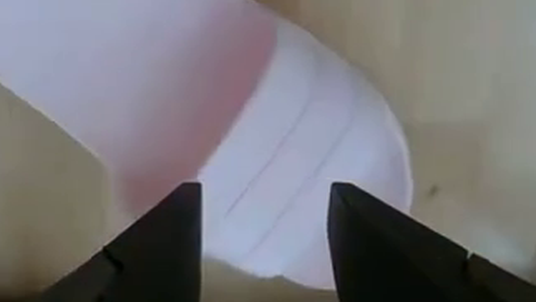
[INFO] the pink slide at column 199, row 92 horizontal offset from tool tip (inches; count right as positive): -0.4
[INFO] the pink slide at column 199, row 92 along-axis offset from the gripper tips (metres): 0.095
